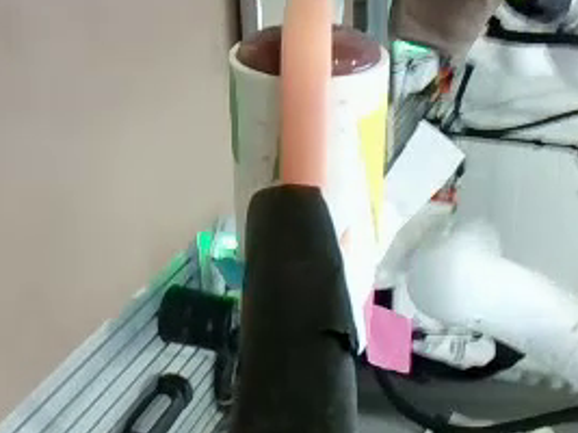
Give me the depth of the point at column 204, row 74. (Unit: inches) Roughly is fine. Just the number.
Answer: 28
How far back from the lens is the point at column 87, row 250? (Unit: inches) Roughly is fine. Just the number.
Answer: 23
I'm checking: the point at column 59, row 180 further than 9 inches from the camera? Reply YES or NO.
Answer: YES
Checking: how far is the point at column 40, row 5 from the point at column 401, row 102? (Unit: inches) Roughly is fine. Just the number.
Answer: 74
